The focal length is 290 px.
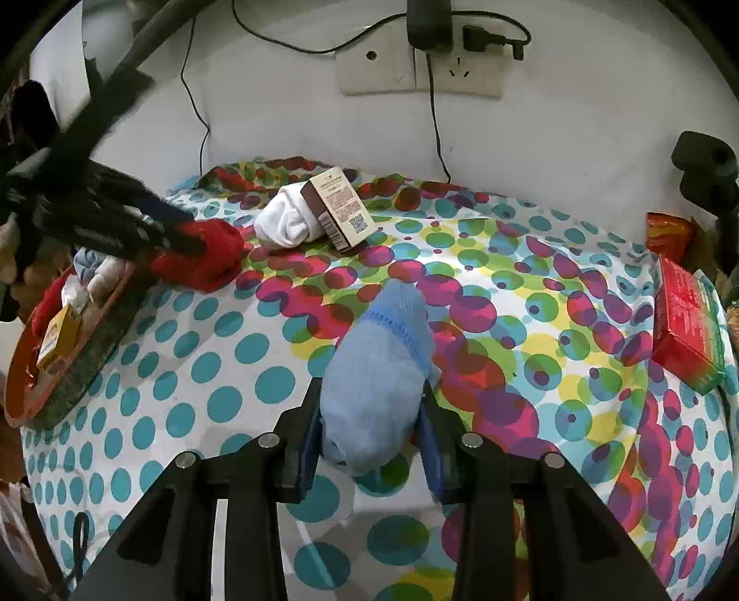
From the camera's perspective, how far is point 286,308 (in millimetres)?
189

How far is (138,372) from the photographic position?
162 millimetres

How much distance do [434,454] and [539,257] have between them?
0.610ft

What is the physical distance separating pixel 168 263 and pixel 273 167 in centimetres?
21.5

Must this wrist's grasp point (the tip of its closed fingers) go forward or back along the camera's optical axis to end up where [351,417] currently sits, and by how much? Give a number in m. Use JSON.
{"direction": "back", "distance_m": 0.056}

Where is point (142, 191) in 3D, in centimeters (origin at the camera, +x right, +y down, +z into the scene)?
(-18.8, -10.2, 16.4)

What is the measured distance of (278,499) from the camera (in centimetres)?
6.4

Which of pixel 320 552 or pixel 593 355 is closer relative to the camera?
pixel 320 552

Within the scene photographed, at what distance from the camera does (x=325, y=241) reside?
24.0 cm

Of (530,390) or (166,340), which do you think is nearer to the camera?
(530,390)

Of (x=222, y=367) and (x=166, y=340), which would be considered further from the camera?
(x=166, y=340)

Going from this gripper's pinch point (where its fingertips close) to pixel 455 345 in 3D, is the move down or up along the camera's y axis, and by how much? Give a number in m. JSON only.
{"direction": "up", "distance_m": 0.019}

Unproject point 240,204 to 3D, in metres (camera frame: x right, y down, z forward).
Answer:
(-0.167, -0.143, 0.325)

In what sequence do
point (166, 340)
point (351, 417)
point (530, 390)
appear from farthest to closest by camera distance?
1. point (166, 340)
2. point (530, 390)
3. point (351, 417)

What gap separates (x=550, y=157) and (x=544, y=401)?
23.1 centimetres

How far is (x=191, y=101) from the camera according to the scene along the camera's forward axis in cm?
29.1

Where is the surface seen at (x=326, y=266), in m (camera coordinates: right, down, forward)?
(-0.033, -0.037, 0.216)

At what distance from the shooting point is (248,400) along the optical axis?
0.14 m

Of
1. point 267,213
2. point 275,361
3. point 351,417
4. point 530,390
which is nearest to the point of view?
point 351,417

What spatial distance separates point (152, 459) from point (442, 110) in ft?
1.20

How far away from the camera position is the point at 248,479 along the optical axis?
0.197ft

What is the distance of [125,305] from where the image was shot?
0.20 meters

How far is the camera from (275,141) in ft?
1.03

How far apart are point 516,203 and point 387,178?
14.0cm

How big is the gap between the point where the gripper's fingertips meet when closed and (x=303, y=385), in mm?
41

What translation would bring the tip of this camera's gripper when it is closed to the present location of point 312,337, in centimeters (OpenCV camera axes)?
(-3.5, -2.2, 4.0)

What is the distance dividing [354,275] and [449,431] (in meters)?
0.14
